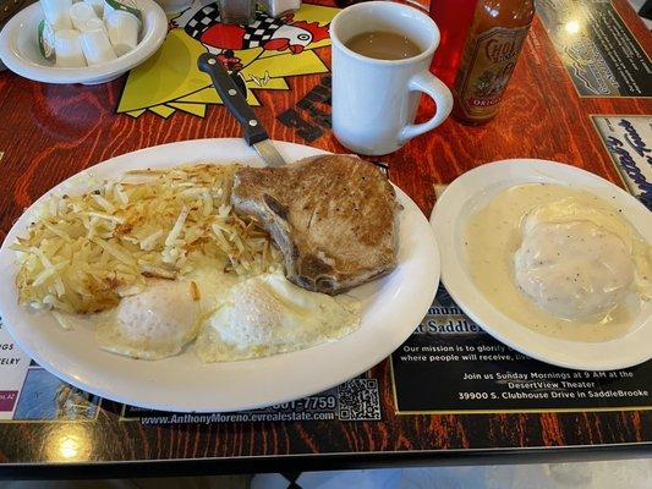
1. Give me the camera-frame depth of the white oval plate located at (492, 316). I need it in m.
0.544 metres.
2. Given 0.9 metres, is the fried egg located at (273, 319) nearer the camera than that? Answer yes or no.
Yes.
